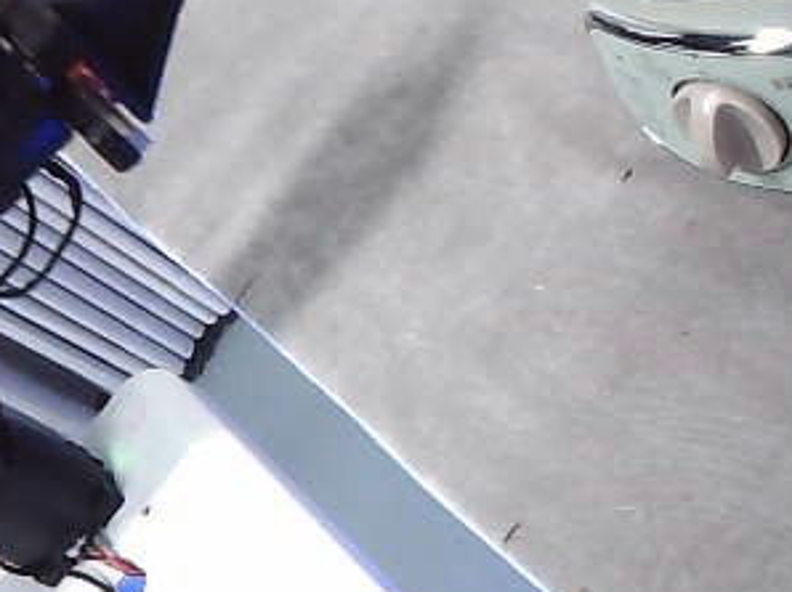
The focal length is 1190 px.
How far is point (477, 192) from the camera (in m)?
0.541
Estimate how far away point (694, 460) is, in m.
0.431
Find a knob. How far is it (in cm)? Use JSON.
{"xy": [732, 126], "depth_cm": 36.6}
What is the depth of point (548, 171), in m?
0.525
